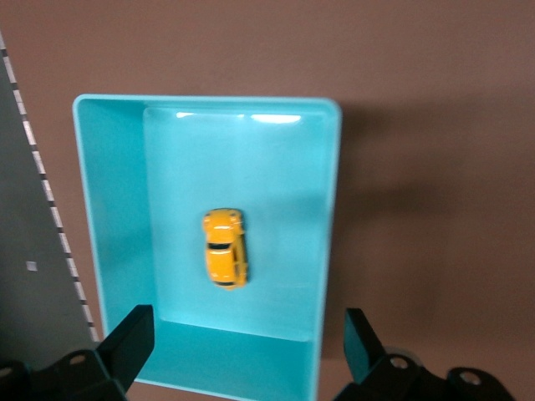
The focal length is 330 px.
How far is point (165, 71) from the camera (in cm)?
37.4
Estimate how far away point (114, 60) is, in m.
0.381
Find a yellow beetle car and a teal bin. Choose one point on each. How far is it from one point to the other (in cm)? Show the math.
Yellow beetle car: pixel (221, 223), depth ≈ 38.3 cm
Teal bin: pixel (165, 159), depth ≈ 40.3 cm
Offset across the image ≈ 10.8 cm
Depth offset = 40.3 - 38.3 = 2.0 cm
Straight-line distance = sqrt(offset across the image^2 + depth offset^2) = sqrt(10.8^2 + 2.0^2) = 11.0 cm
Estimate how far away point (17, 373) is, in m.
0.100
